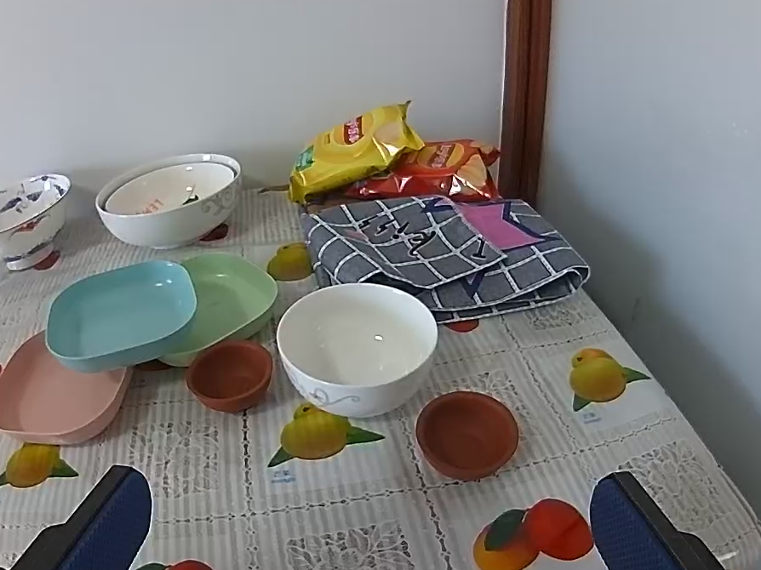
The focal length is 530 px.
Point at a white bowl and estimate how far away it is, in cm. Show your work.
Pixel: (357, 348)
Edge pixels: (278, 350), (433, 350)
Apparent span = 433 - 278 = 155 px
Real span ≈ 11.7 cm
Distance = focal length * real span / apparent span = 530 * 11.7 / 155 = 40.0 cm
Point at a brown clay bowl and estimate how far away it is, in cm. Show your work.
Pixel: (230, 375)
Edge pixels: (185, 376), (271, 376)
Apparent span = 271 - 185 = 86 px
Real span ≈ 7.1 cm
Distance = focal length * real span / apparent span = 530 * 7.1 / 86 = 43.8 cm
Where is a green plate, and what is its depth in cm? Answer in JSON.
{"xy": [234, 294], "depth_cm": 53.0}
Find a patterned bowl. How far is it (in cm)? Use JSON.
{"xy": [17, 206], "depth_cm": 64.4}
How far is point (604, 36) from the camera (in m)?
0.552
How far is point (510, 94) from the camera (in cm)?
75.3
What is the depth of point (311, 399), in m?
0.377
